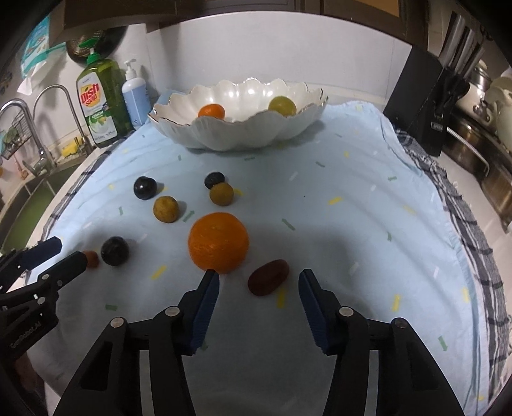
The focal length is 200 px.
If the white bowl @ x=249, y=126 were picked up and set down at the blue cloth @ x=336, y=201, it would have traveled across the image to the right.
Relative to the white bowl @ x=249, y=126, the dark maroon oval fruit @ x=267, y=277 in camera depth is closer.
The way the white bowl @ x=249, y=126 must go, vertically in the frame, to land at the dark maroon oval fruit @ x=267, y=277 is down.
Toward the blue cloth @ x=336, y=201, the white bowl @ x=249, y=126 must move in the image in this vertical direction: down.
